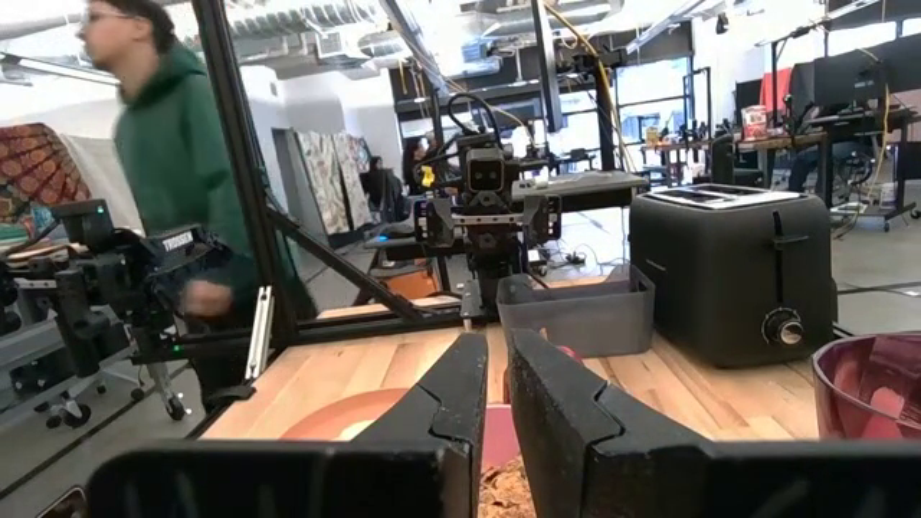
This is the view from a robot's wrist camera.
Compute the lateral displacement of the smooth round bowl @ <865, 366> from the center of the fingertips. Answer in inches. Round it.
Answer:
About 11 inches right.
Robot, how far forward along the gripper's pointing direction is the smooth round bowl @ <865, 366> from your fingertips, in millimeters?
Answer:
184 millimeters forward.
